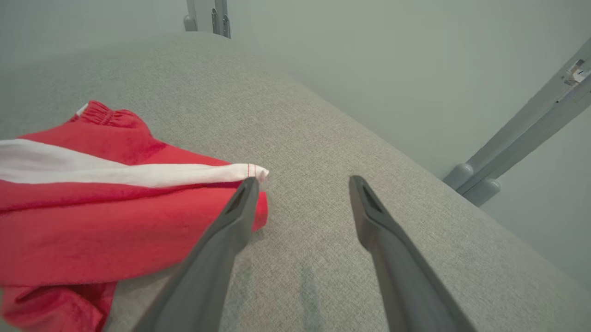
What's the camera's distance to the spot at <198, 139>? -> around 258 millimeters
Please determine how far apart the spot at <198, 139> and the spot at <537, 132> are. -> around 561 millimeters
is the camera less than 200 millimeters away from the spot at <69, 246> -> yes
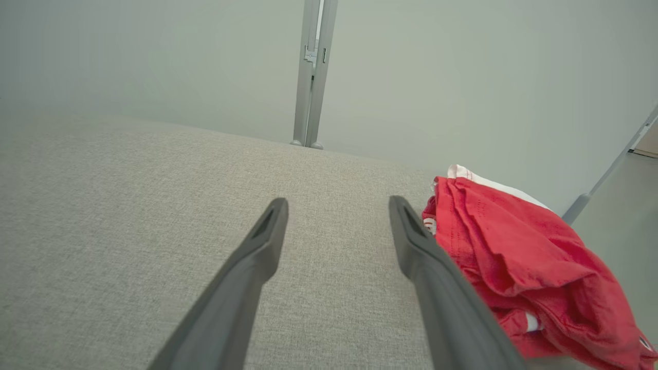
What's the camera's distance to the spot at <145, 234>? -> around 230 millimeters
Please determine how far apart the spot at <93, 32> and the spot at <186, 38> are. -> around 255 millimeters
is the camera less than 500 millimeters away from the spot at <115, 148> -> yes
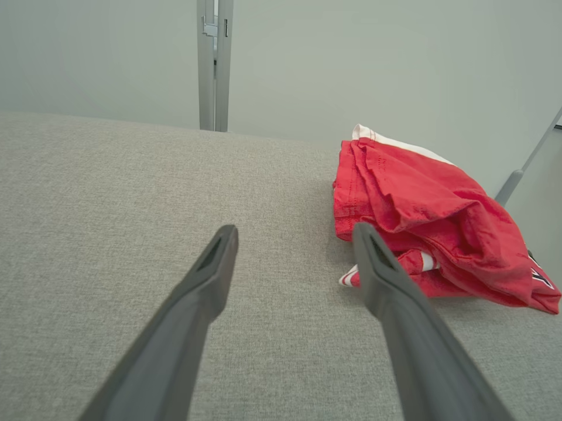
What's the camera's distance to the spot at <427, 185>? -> around 247 millimeters
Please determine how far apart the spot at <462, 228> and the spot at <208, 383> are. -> around 192 millimeters
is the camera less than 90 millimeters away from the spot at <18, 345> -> no
